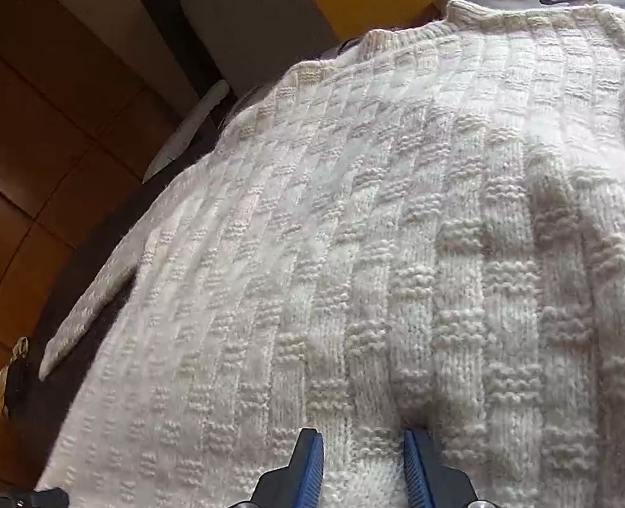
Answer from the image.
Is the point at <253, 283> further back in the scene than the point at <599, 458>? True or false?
true
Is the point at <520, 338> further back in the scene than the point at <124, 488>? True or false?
false
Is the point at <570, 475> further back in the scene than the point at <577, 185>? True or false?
false
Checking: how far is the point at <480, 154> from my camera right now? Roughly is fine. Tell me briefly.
Approximately 0.14 m.
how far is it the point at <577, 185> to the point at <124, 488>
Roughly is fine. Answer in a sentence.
I get 0.24 m.
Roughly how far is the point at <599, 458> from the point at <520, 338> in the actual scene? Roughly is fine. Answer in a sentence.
The distance is about 0.04 m.
